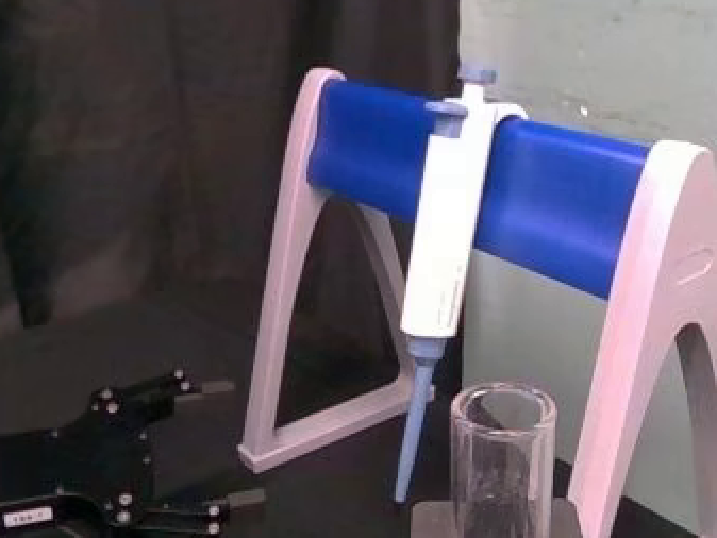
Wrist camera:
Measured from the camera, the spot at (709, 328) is 37.1 cm away.
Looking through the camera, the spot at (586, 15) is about 80.7 cm away.
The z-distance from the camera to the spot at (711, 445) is 42.2 cm.
